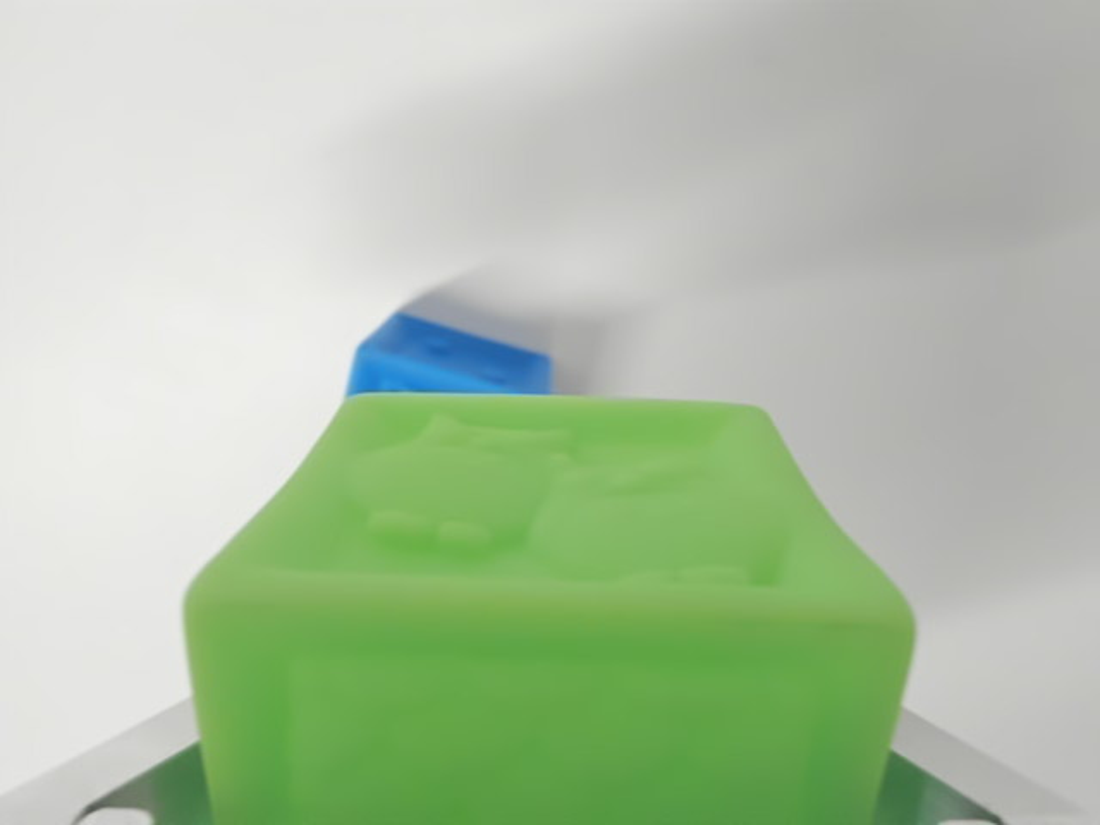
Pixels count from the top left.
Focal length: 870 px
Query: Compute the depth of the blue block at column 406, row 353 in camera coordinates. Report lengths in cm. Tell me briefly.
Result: Somewhere near 24.2 centimetres.
